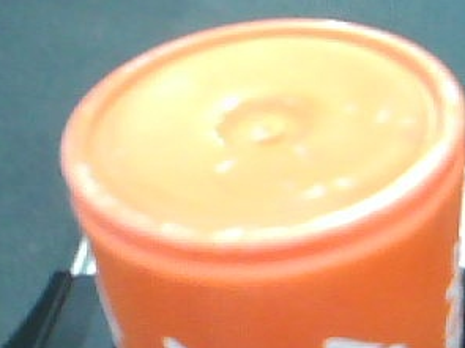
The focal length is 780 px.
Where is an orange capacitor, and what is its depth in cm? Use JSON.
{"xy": [275, 279], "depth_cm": 7.0}
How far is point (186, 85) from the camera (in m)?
0.093
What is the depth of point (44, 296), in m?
0.100
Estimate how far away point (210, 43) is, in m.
0.100
